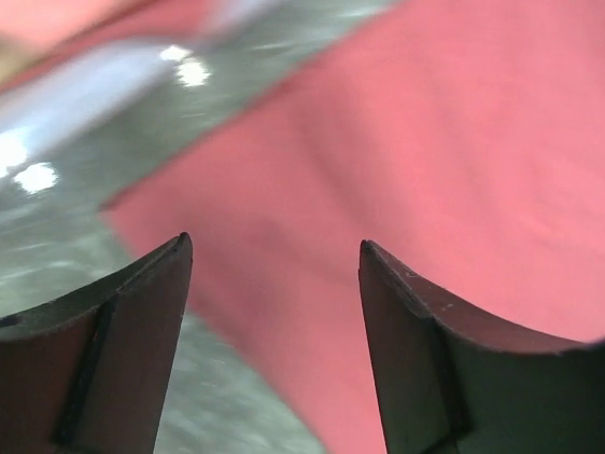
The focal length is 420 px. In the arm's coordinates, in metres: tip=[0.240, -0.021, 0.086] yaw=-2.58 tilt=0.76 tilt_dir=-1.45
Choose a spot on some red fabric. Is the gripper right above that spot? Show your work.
Red fabric: pixel (461, 136)
Spot straight below the gripper: (222, 199)
Gap right in the picture ≈ 0.156 m
Gap up in the picture ≈ 0.030 m
Picture right, in the arm's axes = (cos(yaw), sin(yaw)) = (cos(-2.58), sin(-2.58)) = (-0.846, -0.533)
Picture up, in the arm's axes = (-sin(yaw), cos(yaw)) = (0.533, -0.846)
Move = gap right × picture right + gap up × picture up = 0.156 × (-0.846, -0.533) + 0.030 × (0.533, -0.846) = (-0.116, -0.109) m
New position = tip + move = (0.240, -0.021) + (-0.116, -0.109) = (0.124, -0.130) m
Distance to move = √((-0.116)² + (-0.109)²) = 0.159 m
Lined up (within 0.02 m)? 0.159 ≥ 0.02, so no
